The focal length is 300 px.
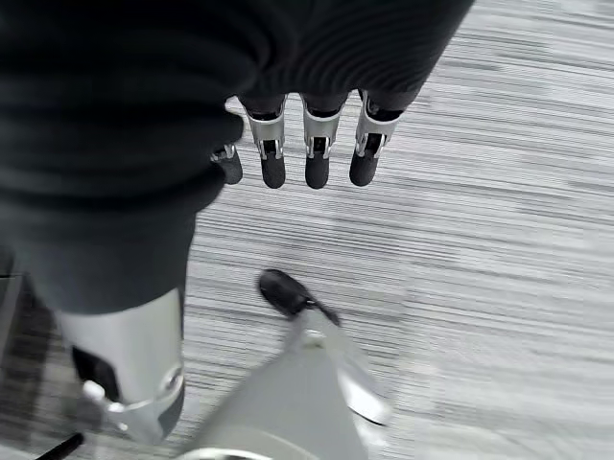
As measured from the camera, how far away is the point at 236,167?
167mm

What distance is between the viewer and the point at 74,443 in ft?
1.776

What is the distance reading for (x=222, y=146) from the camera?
7.0cm

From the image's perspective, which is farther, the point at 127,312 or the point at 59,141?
the point at 127,312

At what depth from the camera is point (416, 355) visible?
55.6 centimetres

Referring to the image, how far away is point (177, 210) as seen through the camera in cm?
6.1

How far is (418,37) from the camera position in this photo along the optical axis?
0.061 m

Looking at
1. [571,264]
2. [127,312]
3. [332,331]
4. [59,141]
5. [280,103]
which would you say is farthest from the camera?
[571,264]

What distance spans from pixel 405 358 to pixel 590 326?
332mm

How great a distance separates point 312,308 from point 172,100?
50.1 centimetres

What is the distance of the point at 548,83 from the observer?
59.0 cm

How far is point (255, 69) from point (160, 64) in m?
0.022

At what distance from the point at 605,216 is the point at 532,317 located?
23.7 cm

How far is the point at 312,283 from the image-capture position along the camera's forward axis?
58.6 cm

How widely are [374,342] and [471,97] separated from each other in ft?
1.692

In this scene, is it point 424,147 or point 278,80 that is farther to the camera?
point 424,147

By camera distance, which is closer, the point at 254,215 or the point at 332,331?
the point at 332,331

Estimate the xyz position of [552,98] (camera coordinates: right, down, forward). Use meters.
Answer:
(0.508, -0.286, 0.587)

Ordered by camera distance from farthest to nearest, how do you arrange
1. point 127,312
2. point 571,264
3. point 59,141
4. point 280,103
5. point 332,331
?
point 571,264 > point 332,331 > point 280,103 > point 127,312 > point 59,141

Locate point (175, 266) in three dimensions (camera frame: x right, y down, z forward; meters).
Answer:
(-0.027, 0.005, 0.072)

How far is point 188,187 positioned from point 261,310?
547 millimetres

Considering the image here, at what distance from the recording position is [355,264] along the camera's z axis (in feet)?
1.915

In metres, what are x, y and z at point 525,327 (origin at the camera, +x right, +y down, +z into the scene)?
(0.420, 0.148, 0.546)
